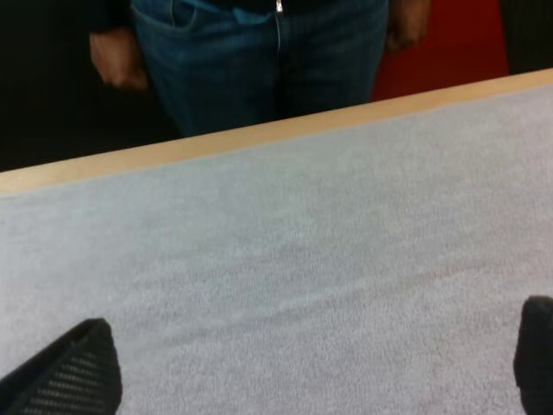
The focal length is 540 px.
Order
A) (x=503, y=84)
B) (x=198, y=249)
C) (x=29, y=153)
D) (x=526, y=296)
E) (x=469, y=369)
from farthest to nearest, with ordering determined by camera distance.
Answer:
(x=29, y=153)
(x=503, y=84)
(x=198, y=249)
(x=526, y=296)
(x=469, y=369)

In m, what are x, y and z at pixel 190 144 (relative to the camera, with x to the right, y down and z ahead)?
(-0.105, -0.077, 0.664)

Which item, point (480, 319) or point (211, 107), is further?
point (211, 107)

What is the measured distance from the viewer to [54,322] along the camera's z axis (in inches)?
19.31

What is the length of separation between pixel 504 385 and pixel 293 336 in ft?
0.563

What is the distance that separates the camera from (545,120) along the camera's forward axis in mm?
649

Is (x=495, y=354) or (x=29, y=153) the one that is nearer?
(x=495, y=354)

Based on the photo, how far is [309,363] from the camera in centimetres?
44.3

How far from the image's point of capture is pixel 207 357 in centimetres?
45.4

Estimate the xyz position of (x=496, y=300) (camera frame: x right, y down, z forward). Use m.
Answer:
(0.195, 0.082, 0.475)

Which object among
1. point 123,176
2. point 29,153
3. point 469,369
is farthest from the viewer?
point 29,153

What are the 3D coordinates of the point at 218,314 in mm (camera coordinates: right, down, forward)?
(-52, 96, 483)

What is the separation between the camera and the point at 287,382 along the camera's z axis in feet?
1.419

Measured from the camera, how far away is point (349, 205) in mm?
570

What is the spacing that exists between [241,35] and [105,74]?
21.2 cm

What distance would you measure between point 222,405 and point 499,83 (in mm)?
541

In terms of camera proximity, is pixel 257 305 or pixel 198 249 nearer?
pixel 257 305

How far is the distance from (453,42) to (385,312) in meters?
0.691

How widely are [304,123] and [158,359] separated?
34.8 centimetres

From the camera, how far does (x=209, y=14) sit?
0.639 m

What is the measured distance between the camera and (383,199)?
0.573m

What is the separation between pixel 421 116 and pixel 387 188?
0.139m

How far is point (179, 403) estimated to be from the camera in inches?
16.82
